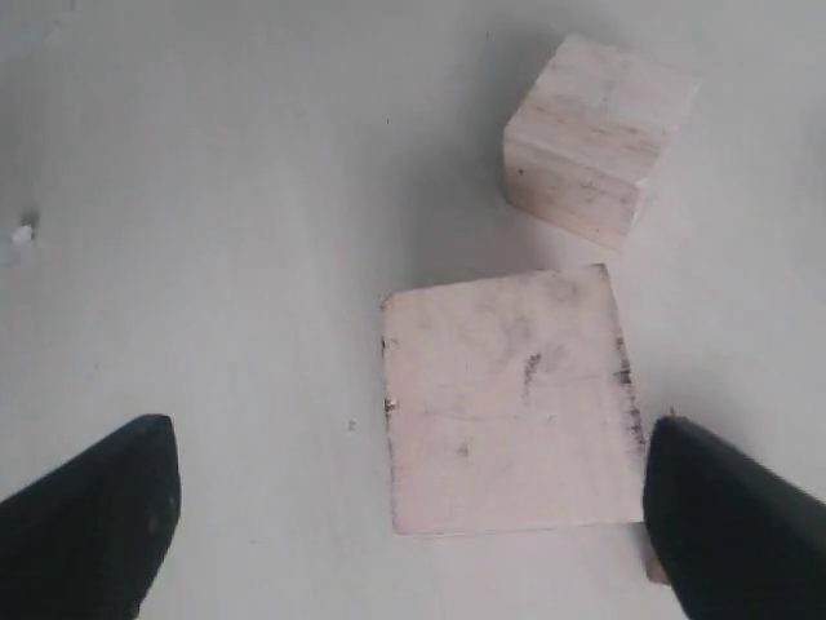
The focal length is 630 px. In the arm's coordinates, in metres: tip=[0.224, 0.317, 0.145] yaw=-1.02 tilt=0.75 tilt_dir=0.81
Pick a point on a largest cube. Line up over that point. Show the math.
Largest cube: at (514, 426)
Where the gripper would land: (460, 480)
Offset right in the image: about 0.016 m
Offset up in the image: about 0.015 m
Image right, in the arm's axes = (cos(yaw), sin(yaw)) = (cos(-1.02), sin(-1.02)) = (0.523, -0.852)
Image up, in the arm's axes = (-sin(yaw), cos(yaw)) = (0.852, 0.523)
Move = offset right * image right + offset up * image up = 0.016 * (0.523, -0.852) + 0.015 * (0.852, 0.523) = (0.021, -0.006) m
New position = tip + move = (0.224, 0.317) + (0.021, -0.006) = (0.245, 0.311) m
Distance to move = sqrt(0.021^2 + (-0.006)^2) = 0.022 m
Lined up already (within 0.02 m)? 0.022 >= 0.02, so no
